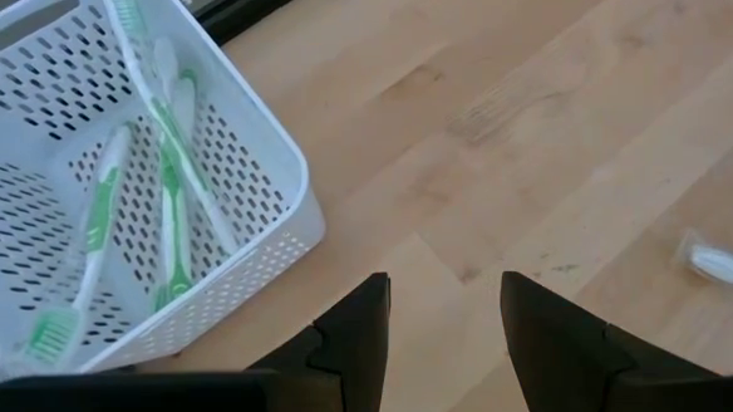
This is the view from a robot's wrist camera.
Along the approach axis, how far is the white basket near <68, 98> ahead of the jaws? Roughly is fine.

It's 17 centimetres.

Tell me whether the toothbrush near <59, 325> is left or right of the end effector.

The toothbrush near <59, 325>? left.

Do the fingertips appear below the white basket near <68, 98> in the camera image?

Yes.

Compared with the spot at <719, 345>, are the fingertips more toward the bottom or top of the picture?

The fingertips are closer to the top edge than the spot at <719, 345>.

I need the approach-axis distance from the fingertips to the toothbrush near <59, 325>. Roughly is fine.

5 centimetres from the fingertips.

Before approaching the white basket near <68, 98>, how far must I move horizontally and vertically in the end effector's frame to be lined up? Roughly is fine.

Move 23 centimetres left and 4 centimetres up.

